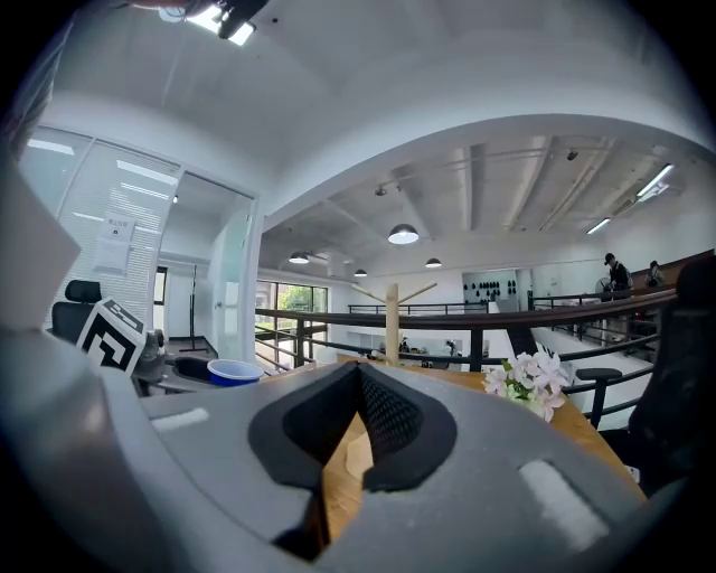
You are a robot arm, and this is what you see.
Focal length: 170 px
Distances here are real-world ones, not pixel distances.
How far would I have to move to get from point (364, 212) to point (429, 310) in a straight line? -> 14.2 feet
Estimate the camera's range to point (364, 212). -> 14.2 feet
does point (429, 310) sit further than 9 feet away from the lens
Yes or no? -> Yes
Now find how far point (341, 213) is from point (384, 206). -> 3.6 feet
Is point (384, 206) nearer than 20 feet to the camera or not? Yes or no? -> Yes
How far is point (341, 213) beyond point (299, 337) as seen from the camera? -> 8.6 feet
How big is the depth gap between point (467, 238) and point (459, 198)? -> 5.8 feet
